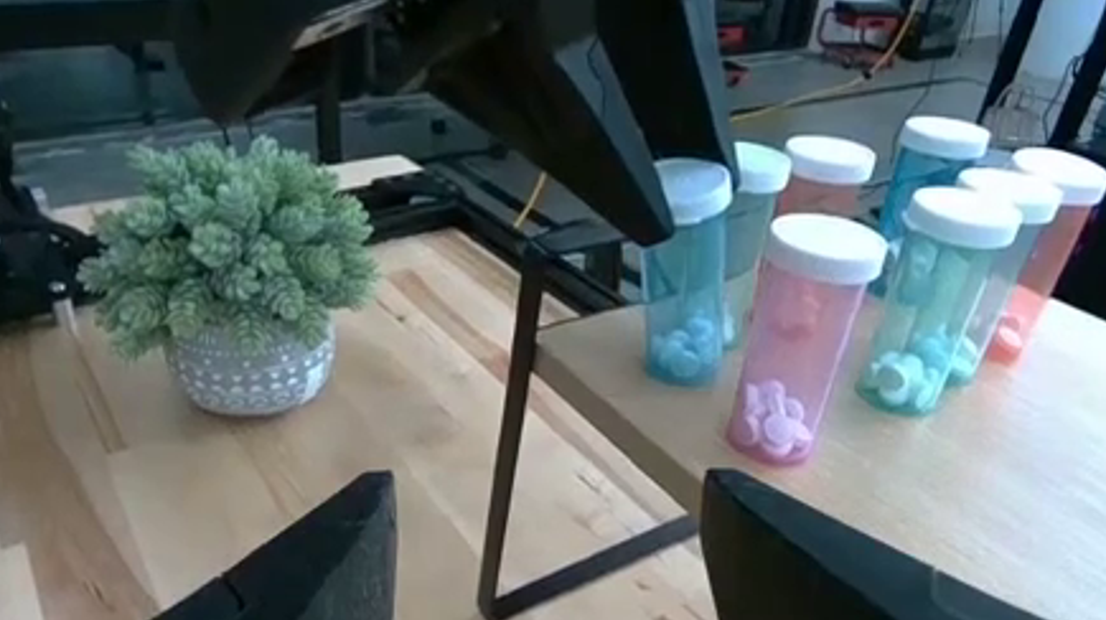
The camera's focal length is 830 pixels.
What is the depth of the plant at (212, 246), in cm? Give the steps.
True size ≈ 13.4 cm
Edge pixels: (101, 254), (370, 235)
Apparent size = √((370 − 101)² + (254 − 235)²) = 270 px
Distance from the camera = focal length × true size / apparent size = 830 × 13.4 / 270 = 41.2 cm
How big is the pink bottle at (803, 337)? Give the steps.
True size ≈ 6.4 cm
Edge pixels: (773, 460), (833, 219)
Apparent size = √((833 − 773)² + (460 − 219)²) = 248 px
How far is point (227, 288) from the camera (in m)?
0.392
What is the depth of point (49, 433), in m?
0.443
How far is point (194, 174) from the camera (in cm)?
41.5
